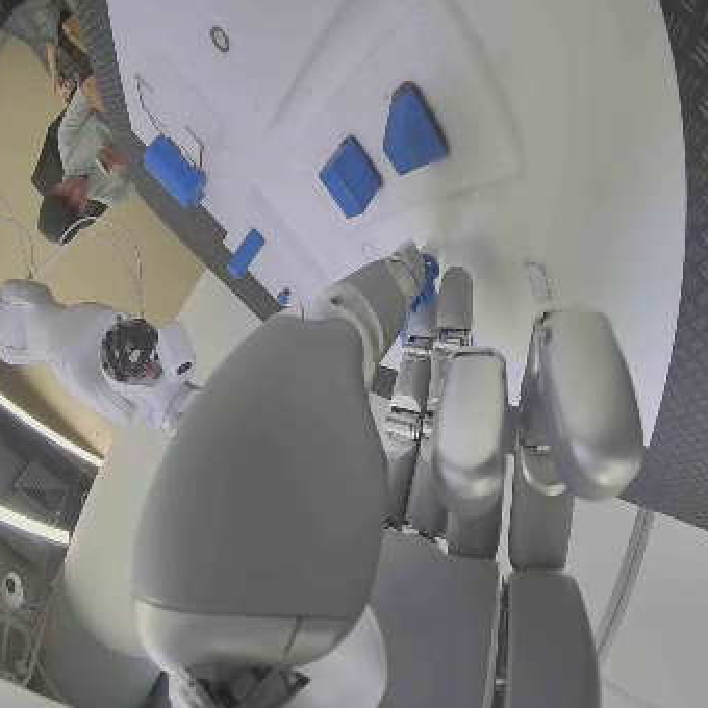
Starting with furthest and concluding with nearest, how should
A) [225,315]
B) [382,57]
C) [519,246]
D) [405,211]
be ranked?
1. [225,315]
2. [405,211]
3. [519,246]
4. [382,57]

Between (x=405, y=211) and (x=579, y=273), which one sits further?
(x=405, y=211)

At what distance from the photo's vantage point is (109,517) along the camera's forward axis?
972 millimetres

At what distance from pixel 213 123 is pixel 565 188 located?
7.68 inches

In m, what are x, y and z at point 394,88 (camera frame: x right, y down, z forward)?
(0.014, -0.071, 0.079)

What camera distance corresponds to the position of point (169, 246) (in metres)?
1.260

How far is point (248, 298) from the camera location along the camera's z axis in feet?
1.949

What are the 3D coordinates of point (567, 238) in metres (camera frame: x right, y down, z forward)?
(0.081, -0.036, 0.087)

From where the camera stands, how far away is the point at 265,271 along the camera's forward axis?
0.304 metres

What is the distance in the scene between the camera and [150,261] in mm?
1245

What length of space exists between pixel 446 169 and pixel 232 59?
0.362ft

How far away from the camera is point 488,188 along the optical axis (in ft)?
0.311

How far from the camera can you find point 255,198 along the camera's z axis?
0.663ft

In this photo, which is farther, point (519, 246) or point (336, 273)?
point (336, 273)

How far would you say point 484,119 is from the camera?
7.1cm

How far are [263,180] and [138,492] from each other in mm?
1381

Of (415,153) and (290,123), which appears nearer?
(415,153)

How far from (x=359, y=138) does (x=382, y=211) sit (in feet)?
0.109

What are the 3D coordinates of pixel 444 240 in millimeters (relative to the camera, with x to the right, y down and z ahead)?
(44, -45, 131)

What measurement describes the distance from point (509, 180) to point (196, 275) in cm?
162.5

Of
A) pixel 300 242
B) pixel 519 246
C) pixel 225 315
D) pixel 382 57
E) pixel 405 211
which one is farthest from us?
pixel 225 315

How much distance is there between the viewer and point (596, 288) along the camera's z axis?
0.298ft
